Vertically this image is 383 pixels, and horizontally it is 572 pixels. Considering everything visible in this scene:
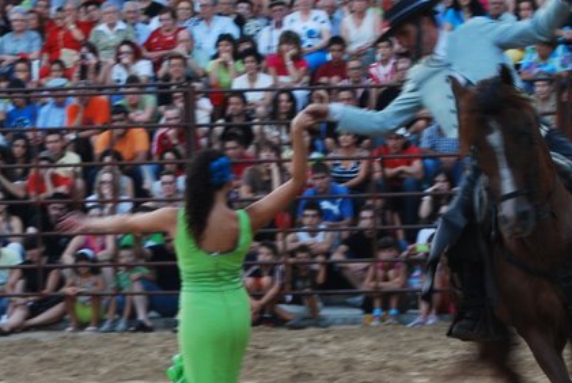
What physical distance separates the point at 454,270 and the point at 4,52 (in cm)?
958

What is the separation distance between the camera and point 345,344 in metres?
12.3

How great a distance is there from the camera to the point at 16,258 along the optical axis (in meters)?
14.1

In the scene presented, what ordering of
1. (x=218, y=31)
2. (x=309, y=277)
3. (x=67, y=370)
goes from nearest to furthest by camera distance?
1. (x=67, y=370)
2. (x=309, y=277)
3. (x=218, y=31)

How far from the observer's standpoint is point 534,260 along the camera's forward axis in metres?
7.49

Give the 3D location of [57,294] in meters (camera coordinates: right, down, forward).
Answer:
(-1.96, 0.88, 13.58)

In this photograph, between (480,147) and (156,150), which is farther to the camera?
(156,150)

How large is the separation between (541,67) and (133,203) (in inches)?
149

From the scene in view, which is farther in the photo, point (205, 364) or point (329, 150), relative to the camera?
point (329, 150)

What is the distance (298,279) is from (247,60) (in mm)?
2312

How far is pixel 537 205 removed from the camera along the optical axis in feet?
24.0

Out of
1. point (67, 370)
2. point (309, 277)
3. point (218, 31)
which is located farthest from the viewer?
point (218, 31)

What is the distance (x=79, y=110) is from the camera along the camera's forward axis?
47.4 ft

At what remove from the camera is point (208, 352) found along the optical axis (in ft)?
23.9

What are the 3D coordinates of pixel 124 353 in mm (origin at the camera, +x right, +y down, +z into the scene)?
(-1236, 1246, 12117)

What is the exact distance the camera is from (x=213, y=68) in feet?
49.7

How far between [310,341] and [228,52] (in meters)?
3.73

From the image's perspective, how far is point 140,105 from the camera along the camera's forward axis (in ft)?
47.3

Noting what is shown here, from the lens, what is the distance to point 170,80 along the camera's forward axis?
14783 mm

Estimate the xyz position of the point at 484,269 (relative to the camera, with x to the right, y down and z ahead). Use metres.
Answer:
(0.96, 0.38, 7.86)

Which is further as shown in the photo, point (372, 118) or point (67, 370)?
point (67, 370)

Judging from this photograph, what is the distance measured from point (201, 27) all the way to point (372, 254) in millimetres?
3712

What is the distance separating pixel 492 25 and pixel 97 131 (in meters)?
6.23
